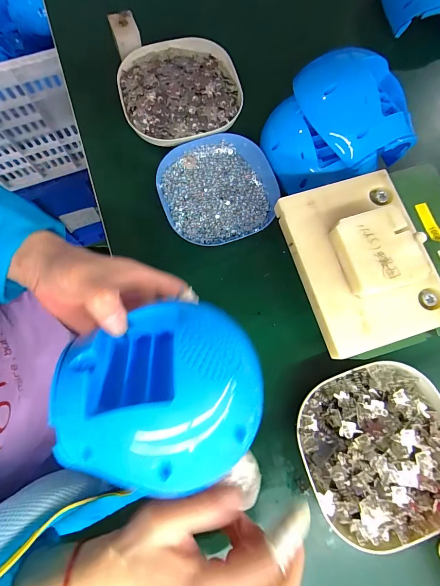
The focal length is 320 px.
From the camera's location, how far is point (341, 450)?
0.977 ft

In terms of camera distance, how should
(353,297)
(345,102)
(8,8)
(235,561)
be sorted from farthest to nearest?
1. (8,8)
2. (345,102)
3. (353,297)
4. (235,561)

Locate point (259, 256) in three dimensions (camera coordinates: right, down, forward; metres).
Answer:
(0.043, -0.043, 0.351)

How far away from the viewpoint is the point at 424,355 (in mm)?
350

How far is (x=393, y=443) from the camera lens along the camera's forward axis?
297 mm

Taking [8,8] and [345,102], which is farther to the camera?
[8,8]

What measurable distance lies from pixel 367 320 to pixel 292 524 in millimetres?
159

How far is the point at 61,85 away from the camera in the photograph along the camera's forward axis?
527 millimetres

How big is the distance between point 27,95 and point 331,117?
0.509 metres

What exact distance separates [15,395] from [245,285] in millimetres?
247

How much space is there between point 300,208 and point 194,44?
0.267m

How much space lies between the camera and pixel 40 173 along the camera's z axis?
2.370 ft

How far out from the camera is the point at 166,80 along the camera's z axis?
1.165ft

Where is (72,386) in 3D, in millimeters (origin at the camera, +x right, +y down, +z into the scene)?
(-96, 58, 214)

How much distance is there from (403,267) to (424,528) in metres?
0.223

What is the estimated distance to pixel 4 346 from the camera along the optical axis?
12.13 inches

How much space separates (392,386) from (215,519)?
0.197m

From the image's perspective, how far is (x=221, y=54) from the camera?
369mm

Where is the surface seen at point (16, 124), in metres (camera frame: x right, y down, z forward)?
(-0.378, -0.316, 0.558)

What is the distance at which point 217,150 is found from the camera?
370mm

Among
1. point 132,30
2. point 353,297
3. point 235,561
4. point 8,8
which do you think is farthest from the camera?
point 8,8

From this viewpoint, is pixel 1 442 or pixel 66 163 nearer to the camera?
pixel 1 442

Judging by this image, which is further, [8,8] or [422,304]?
[8,8]
